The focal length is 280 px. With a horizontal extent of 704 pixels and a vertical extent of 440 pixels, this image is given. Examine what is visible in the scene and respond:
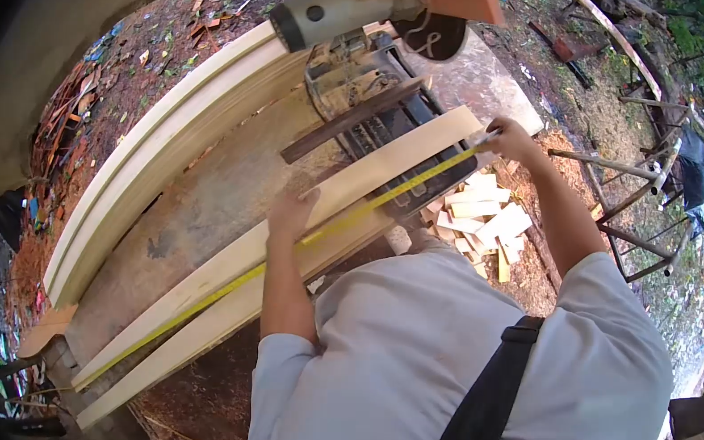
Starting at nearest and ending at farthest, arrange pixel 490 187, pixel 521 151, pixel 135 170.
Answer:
pixel 521 151 → pixel 135 170 → pixel 490 187

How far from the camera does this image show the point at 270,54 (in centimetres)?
59.3

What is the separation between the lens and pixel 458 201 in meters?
1.260

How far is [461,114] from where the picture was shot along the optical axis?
59.4 centimetres

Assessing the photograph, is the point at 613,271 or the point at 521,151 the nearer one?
the point at 613,271

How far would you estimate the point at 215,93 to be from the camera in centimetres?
58.2

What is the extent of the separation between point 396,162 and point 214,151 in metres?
0.514

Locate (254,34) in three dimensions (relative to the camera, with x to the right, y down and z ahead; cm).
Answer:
(-26.9, -48.9, 56.9)

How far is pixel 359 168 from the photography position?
598 millimetres

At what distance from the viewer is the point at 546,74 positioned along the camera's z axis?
1465 mm

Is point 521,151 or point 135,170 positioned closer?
point 521,151

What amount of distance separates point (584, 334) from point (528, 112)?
2.392 feet

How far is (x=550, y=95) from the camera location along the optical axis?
1.460 m

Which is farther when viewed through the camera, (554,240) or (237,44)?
(237,44)

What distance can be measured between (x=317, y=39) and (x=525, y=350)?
473 millimetres

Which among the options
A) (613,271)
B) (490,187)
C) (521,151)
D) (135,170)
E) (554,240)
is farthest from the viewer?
(490,187)

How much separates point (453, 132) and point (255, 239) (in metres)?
0.519

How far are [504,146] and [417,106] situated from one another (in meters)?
0.255

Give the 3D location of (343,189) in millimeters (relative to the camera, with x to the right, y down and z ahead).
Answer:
(-19, -67, 599)

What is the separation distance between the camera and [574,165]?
1433 mm

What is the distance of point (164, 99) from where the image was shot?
1.883 ft

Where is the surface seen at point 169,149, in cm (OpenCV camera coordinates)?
(-48.8, -19.0, 59.7)

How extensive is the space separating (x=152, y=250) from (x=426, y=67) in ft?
3.158
